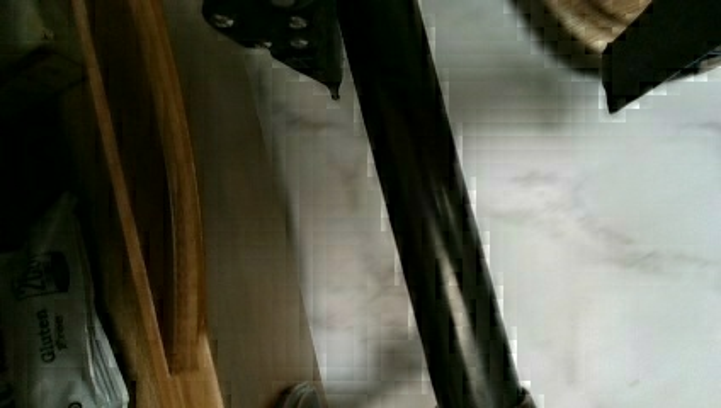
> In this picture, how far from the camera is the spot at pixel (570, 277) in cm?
approximately 20.8 cm
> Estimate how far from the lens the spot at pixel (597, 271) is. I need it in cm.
approximately 20.7 cm
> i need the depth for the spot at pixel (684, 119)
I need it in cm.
approximately 20.8 cm
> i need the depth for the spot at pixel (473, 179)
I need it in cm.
approximately 21.2 cm
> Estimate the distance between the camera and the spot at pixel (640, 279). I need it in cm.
approximately 20.6 cm
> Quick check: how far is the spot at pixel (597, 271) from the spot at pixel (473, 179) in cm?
approximately 6.0 cm
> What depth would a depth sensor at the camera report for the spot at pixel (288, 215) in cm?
approximately 21.6 cm
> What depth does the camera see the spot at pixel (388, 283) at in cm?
approximately 21.2 cm
